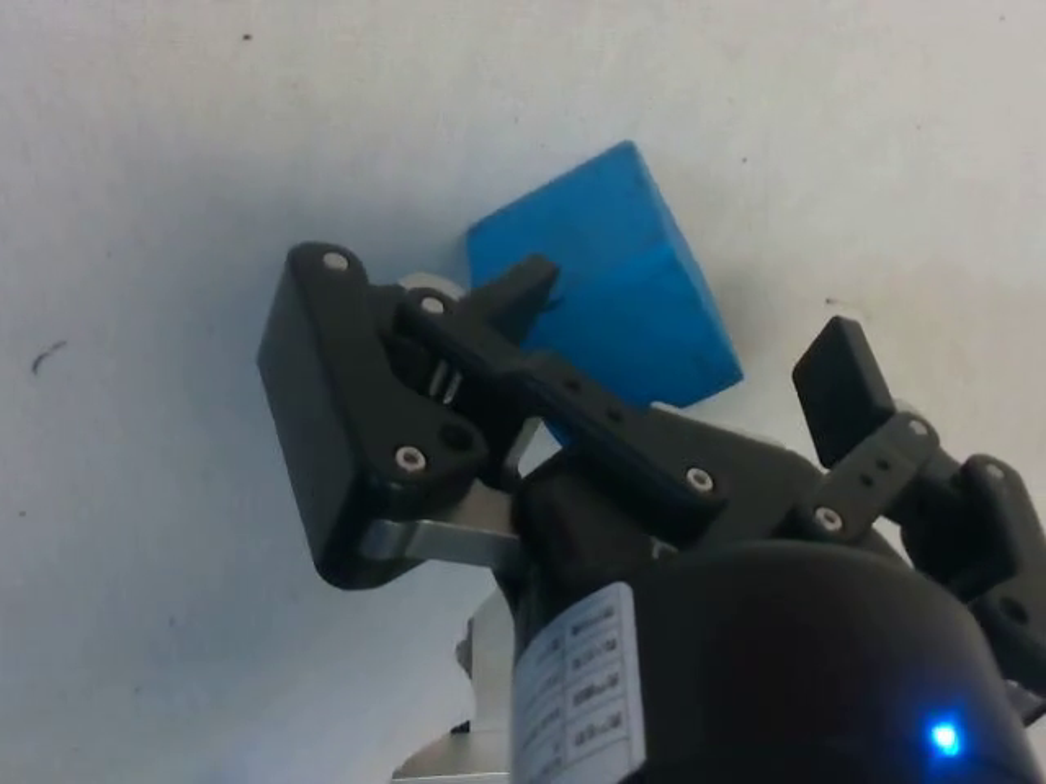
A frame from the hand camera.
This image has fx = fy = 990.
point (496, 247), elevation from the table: 2 cm
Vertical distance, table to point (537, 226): 2 cm
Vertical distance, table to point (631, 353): 5 cm
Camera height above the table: 23 cm
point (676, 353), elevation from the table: 6 cm
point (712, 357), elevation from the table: 6 cm
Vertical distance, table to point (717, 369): 6 cm
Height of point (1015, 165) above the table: 0 cm
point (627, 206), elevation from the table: 3 cm
